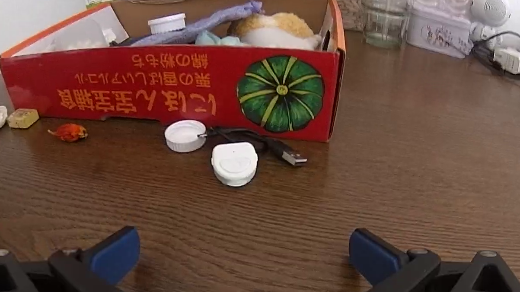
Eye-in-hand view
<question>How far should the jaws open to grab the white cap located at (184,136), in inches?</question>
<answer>1.2 inches wide.</answer>
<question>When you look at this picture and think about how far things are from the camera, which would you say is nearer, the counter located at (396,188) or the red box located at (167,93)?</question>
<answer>It looks like the counter is nearer.</answer>
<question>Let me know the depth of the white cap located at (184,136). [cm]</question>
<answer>Roughly 22.8 centimetres.</answer>
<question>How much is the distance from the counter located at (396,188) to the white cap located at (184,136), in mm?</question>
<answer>Roughly 151 millimetres.</answer>
